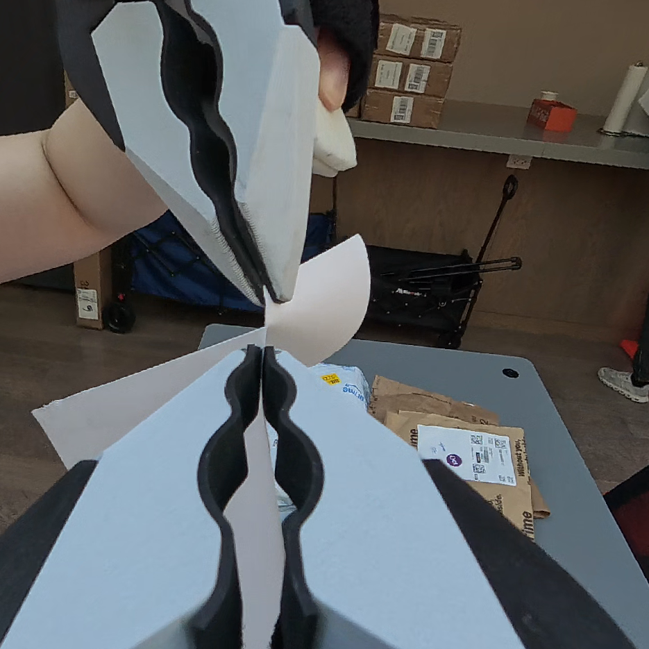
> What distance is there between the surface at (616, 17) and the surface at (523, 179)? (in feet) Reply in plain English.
roughly 8.0 ft
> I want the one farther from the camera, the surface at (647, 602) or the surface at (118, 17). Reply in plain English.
The surface at (647, 602) sits farther back.
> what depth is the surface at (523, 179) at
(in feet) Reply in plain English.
10.1 ft.
